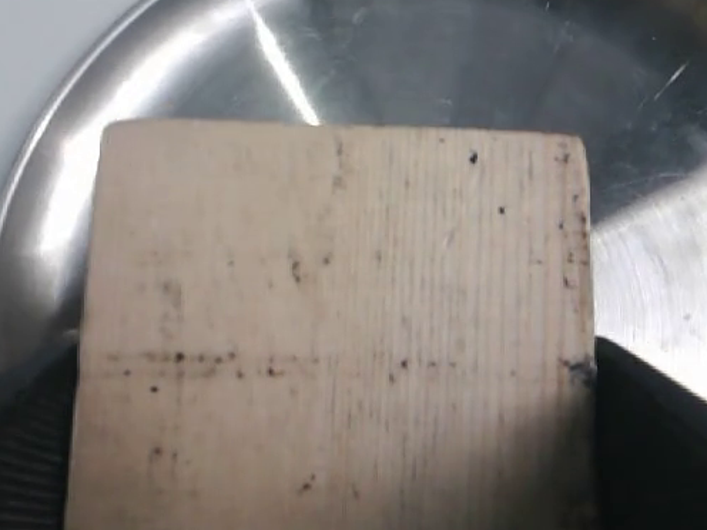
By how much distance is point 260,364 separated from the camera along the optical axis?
0.338 ft

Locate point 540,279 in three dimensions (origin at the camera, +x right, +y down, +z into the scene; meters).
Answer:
(0.028, 0.002, 0.108)

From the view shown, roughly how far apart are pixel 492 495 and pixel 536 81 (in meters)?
0.162

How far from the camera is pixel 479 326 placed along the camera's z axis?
106mm

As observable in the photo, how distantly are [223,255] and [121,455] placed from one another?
0.103ft

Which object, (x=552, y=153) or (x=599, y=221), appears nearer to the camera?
(x=552, y=153)

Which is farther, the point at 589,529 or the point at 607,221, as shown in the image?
the point at 607,221

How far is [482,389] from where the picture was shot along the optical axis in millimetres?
105

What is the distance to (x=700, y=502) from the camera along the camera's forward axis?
0.083m

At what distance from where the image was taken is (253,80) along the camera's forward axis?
222 mm

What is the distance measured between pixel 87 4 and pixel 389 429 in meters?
0.194

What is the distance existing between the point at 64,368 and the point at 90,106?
129mm

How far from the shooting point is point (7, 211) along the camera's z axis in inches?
7.73

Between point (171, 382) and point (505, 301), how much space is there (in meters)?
0.050

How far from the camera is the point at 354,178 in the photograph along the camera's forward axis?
4.29 inches

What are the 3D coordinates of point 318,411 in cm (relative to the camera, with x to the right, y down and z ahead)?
(-0.5, 2.1, 10.3)

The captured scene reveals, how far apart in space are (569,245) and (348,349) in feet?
0.122

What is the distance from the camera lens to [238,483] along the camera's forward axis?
100 mm

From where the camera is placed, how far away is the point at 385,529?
10.1 cm

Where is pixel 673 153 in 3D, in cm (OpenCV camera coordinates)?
(10.0, -3.5, 22.5)

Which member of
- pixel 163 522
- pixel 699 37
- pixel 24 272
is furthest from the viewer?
pixel 699 37

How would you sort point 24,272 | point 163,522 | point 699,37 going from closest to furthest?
point 163,522 < point 24,272 < point 699,37

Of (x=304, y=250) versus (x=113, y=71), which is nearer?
(x=304, y=250)
